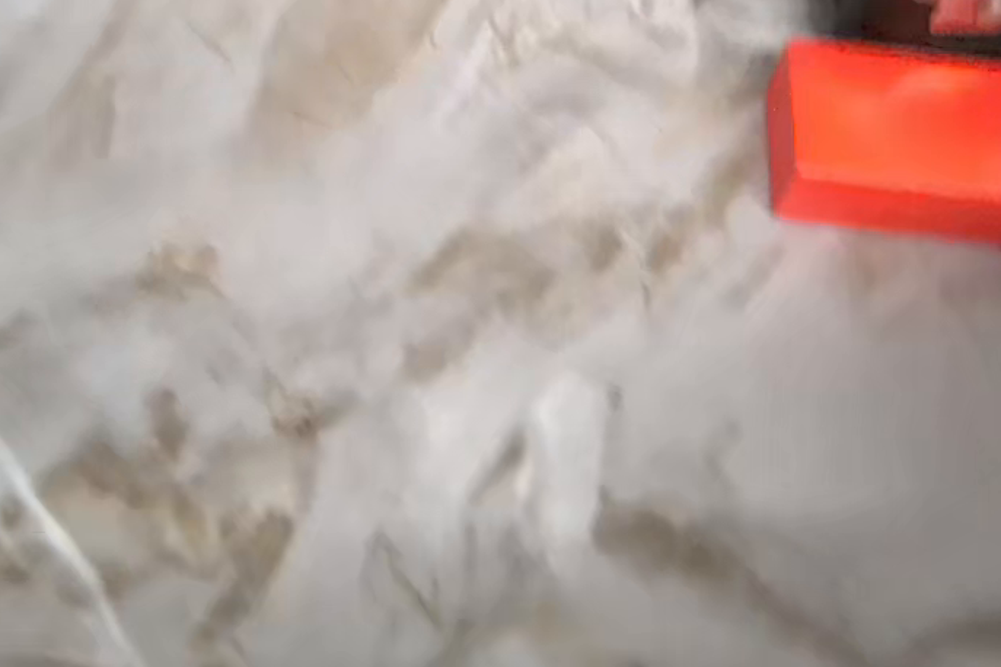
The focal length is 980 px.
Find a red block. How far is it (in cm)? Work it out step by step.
Pixel: (905, 141)
Opposite edges: (948, 235), (970, 60)
Size in the image = sqrt((970 - 948)^2 + (235 - 60)^2) = 176 px
True size: about 3.1 cm
Depth = focal length * true size / size in the image = 980 * 3.1 / 176 = 17.3 cm
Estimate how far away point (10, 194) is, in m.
0.169
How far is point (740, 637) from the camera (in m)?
0.138
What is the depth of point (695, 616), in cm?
14.0
